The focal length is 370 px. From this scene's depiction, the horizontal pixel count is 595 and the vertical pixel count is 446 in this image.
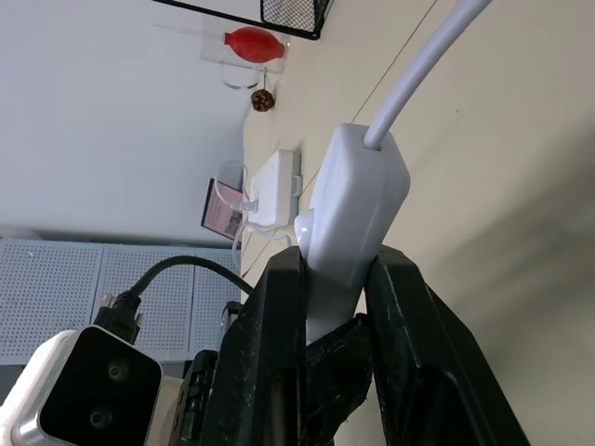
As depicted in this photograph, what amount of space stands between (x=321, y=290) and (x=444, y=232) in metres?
0.12

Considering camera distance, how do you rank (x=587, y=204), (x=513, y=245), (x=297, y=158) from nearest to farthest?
(x=587, y=204) → (x=513, y=245) → (x=297, y=158)

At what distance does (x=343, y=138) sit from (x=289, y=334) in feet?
0.13

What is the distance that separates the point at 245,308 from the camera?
0.07 m

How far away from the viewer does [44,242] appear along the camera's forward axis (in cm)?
102.1

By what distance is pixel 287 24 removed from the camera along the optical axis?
0.43m

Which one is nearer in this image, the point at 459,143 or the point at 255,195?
the point at 459,143

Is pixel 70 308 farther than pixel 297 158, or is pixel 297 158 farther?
pixel 70 308

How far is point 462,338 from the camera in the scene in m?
0.07

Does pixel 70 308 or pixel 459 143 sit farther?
pixel 70 308

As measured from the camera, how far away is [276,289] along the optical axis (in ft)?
0.23

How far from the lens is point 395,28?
247 millimetres

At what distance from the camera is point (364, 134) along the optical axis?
7.6 cm

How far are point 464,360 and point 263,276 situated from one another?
40 mm

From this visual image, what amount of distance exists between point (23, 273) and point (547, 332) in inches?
47.03

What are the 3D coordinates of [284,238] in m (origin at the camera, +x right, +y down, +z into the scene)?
(-0.011, 0.018, 0.443)

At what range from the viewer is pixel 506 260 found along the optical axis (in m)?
0.14

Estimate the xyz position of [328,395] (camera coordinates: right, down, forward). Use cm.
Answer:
(0.9, 4.4, 9.3)

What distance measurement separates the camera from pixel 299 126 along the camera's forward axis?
0.44 meters

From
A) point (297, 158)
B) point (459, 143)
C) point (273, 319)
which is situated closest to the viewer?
point (273, 319)

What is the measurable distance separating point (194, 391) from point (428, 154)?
0.531 ft

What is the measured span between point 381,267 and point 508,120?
11.4 centimetres

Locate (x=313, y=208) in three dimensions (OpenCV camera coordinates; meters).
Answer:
(0.005, -0.003, 0.089)
